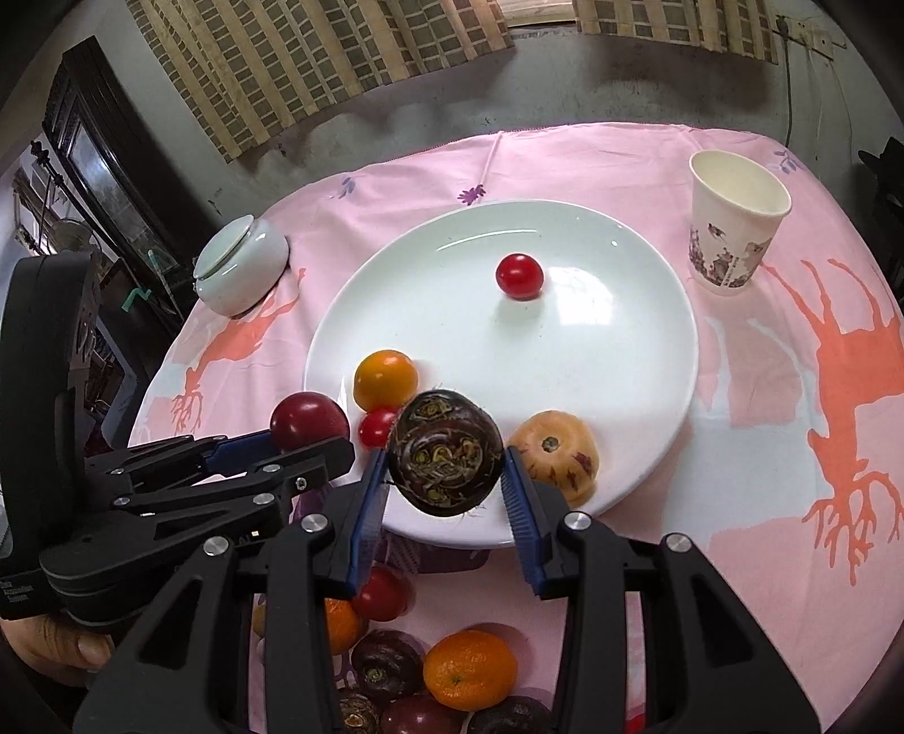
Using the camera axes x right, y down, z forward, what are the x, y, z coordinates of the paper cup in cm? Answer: (16.1, -8.1, 14.7)
